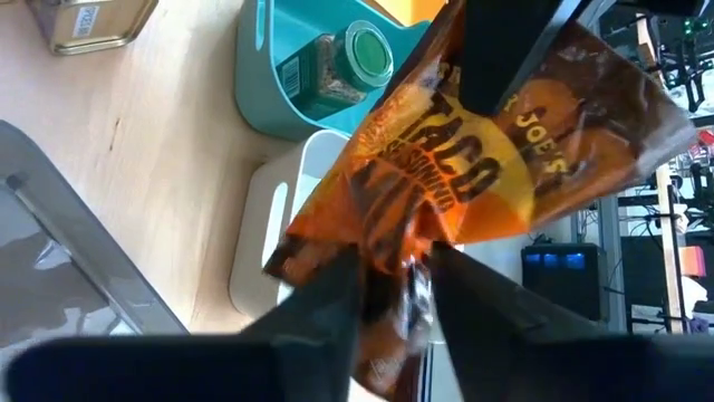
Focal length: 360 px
Would the tool's pointing direction hit within 0.62 in of the sachet seen at [469, 184]? Answer: no
How far ahead along the tool axis is the sachet seen at [469, 184] from the TCP? Tell me briefly. Answer: Still 0.2 in.
